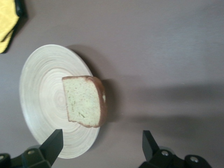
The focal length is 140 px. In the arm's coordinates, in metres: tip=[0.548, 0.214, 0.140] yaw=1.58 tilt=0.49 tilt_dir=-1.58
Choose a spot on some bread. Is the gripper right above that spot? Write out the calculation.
Bread: at (84, 101)
Going straight down, the gripper lands at: (138, 105)
Offset right in the picture ≈ -0.099 m
Offset up in the picture ≈ 0.013 m
Picture right, in the arm's axes = (cos(yaw), sin(yaw)) = (cos(1.58), sin(1.58)) = (-0.009, 1.000)
Picture up, in the arm's axes = (-sin(yaw), cos(yaw)) = (-1.000, -0.009)
Move = offset right × picture right + offset up × picture up = -0.099 × (-0.009, 1.000) + 0.013 × (-1.000, -0.009) = (-0.012, -0.099) m
Target = tip + move = (0.548, 0.214) + (-0.012, -0.099) = (0.536, 0.115) m
Length of the move = √((-0.012)² + (-0.099)²) = 0.100 m
Lined up (within 0.02 m)? 0.100 ≥ 0.02, so no
